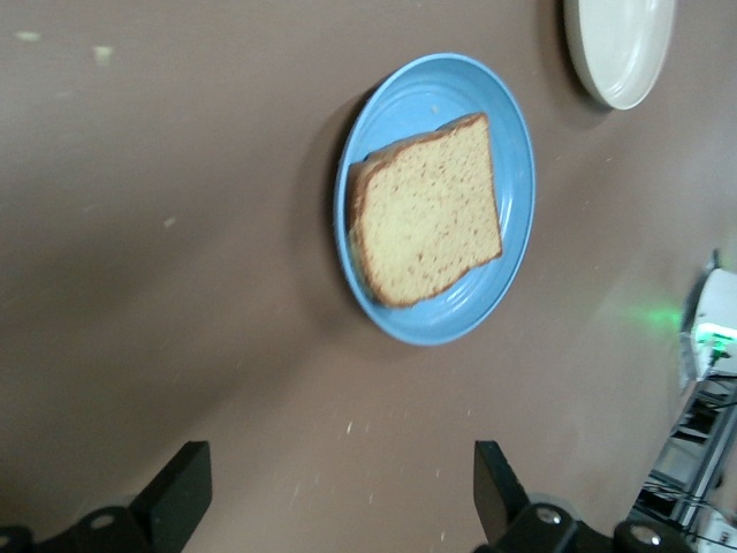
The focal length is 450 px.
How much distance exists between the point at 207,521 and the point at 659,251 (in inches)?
27.84

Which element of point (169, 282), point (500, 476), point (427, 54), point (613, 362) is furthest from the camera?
point (613, 362)

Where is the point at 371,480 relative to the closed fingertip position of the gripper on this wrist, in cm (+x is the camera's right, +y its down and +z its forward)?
(1.0, 9.6, 18.8)

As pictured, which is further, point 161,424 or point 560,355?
point 560,355

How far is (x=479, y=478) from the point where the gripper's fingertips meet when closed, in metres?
0.05

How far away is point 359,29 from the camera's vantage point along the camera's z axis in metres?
0.28

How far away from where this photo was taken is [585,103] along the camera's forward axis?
46.4 cm

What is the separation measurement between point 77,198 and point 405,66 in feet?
0.66

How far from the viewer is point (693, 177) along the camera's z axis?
726mm

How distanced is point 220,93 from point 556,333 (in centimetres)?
43.3

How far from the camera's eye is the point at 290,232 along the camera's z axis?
270mm

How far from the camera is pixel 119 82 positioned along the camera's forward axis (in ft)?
0.66

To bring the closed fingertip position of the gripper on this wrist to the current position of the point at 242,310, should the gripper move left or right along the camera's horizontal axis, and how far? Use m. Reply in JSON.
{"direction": "left", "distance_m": 0.065}

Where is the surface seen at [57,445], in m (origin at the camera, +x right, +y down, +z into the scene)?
(-0.150, 0.078, 0.210)

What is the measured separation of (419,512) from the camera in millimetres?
400

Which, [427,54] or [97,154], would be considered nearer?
[97,154]

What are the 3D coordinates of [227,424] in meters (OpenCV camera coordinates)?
(-0.086, 0.085, 0.265)

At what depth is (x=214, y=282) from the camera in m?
0.25

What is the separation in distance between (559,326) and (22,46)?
1.670 feet

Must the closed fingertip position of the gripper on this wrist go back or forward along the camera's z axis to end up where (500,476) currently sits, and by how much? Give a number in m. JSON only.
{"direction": "back", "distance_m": 0.040}

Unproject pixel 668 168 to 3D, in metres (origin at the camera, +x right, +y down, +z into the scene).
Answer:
(0.433, -0.164, 0.646)

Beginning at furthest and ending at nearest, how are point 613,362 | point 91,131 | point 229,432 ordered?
point 613,362
point 229,432
point 91,131

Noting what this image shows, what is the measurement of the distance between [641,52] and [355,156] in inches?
16.35

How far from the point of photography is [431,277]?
0.32 metres

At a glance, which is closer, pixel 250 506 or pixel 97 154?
pixel 97 154

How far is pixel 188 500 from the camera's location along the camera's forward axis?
132 mm

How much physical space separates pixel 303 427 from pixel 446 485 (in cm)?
19.0
